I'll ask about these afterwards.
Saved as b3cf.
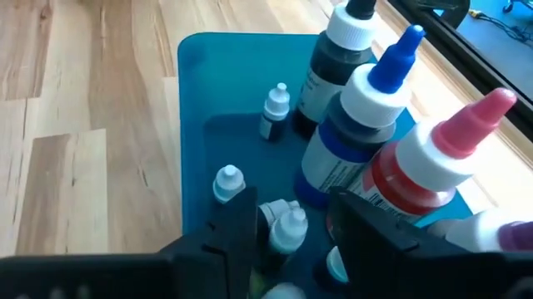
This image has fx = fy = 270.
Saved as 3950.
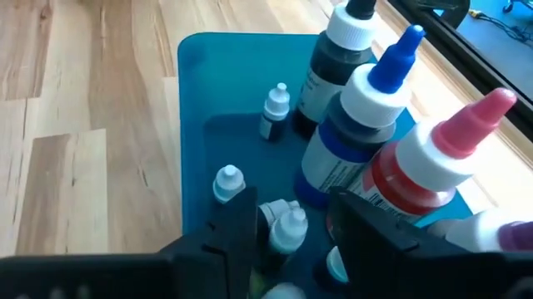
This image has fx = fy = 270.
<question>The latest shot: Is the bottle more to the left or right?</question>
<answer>right</answer>
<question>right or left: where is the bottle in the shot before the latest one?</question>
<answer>right</answer>
